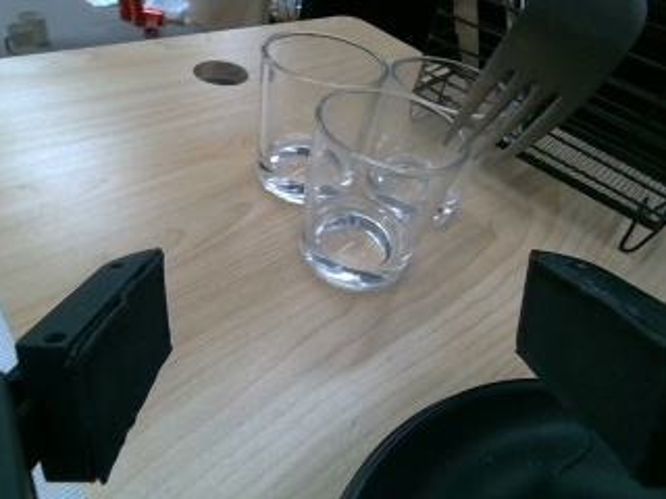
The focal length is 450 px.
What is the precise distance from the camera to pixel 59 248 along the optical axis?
0.742 ft

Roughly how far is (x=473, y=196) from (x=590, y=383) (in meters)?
0.271

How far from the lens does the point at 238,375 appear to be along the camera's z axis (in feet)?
0.654

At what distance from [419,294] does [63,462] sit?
0.698 ft

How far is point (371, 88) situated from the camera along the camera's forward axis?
0.237 m

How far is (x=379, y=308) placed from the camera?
0.245m

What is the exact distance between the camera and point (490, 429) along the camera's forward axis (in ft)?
0.578

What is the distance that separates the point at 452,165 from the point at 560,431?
0.117m

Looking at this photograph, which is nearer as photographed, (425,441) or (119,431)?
(119,431)

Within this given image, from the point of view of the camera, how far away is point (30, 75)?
33.5 cm

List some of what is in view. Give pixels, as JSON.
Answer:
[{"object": "fork", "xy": [554, 63]}]

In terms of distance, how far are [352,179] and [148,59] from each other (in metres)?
0.294

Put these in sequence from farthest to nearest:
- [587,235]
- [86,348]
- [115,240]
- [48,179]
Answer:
[587,235] > [48,179] > [115,240] > [86,348]

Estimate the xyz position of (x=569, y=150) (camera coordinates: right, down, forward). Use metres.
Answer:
(0.203, -0.085, 0.402)

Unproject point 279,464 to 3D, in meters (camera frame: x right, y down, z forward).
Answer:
(-0.021, 0.085, 0.177)

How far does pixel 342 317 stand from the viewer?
23.5 cm

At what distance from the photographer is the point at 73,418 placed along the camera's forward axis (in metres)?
0.063

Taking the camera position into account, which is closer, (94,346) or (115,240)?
(94,346)
